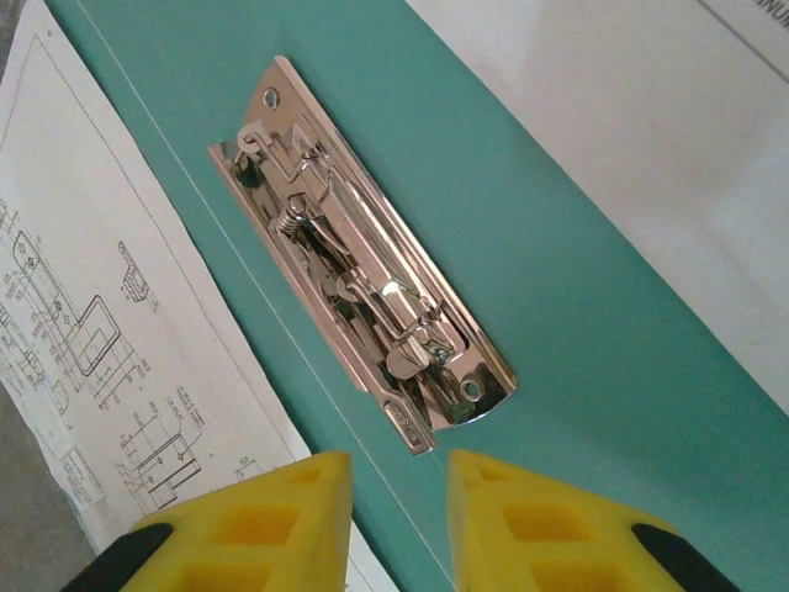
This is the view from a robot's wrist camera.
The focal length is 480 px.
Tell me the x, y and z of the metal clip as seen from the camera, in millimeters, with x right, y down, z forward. (0, 10, 117)
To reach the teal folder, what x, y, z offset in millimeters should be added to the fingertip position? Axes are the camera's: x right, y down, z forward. (45, -13, 0)
